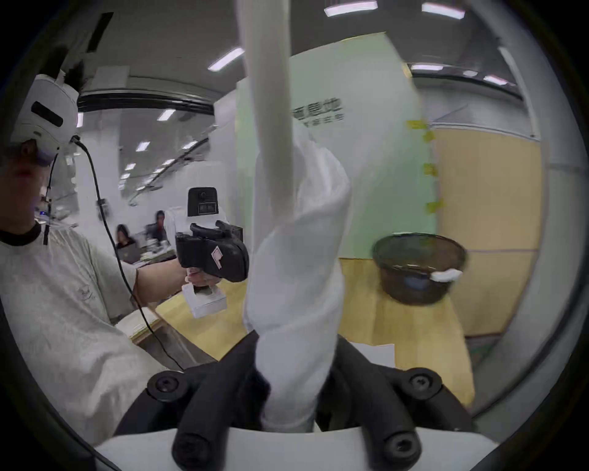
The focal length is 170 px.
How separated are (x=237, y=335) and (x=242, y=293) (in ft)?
0.852

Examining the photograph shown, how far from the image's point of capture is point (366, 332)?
422mm

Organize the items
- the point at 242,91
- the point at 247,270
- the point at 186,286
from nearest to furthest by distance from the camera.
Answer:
the point at 247,270 < the point at 186,286 < the point at 242,91

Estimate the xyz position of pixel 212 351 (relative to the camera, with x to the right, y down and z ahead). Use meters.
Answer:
(-0.249, 0.350, 0.415)

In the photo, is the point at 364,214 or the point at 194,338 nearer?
the point at 194,338

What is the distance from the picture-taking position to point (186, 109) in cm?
296.5

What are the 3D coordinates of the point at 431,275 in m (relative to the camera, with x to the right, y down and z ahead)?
(0.367, 0.106, 0.366)

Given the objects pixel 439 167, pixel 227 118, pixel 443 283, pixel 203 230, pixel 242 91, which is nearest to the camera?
pixel 203 230

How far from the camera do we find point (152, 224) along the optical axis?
2.114 metres

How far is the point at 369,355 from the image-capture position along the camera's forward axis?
13.58 inches

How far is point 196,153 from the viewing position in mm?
5271

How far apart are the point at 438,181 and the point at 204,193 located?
3.071 ft

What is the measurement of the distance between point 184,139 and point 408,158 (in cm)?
666.5

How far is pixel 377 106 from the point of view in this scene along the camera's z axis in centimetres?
67.0

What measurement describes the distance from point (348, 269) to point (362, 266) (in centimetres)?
7.9

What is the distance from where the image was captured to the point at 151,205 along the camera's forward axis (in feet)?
13.366

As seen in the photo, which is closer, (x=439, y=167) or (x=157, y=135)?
(x=439, y=167)

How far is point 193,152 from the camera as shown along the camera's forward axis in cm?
517.7

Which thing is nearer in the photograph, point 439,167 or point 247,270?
point 247,270

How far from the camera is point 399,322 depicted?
41.9 cm

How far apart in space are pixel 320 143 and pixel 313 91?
1.174ft

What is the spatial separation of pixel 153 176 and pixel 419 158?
678.5 centimetres

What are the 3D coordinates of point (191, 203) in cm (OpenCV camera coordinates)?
(-12.9, -4.1, 19.1)
